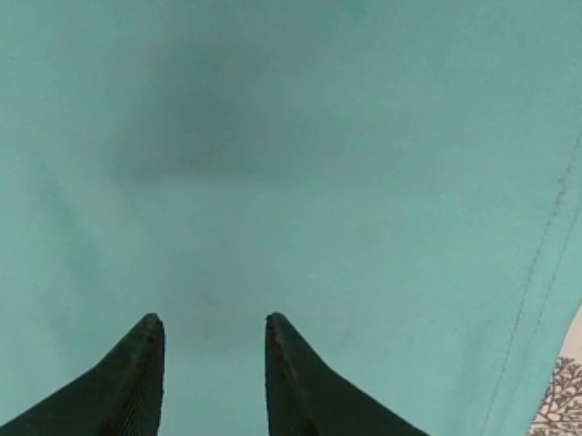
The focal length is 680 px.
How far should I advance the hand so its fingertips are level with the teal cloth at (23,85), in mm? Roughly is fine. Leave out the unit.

75

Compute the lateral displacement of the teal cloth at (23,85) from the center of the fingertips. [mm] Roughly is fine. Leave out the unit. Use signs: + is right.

-54

